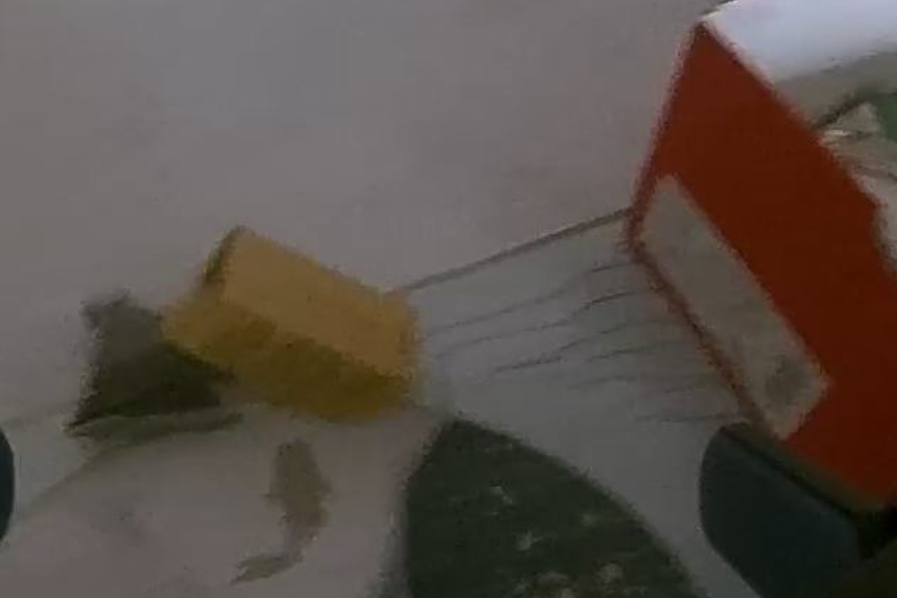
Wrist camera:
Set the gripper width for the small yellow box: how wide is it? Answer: 4.6 cm
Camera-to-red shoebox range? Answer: 32.5 cm
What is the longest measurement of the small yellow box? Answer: 7.1 cm
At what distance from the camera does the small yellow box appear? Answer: 30.3 cm
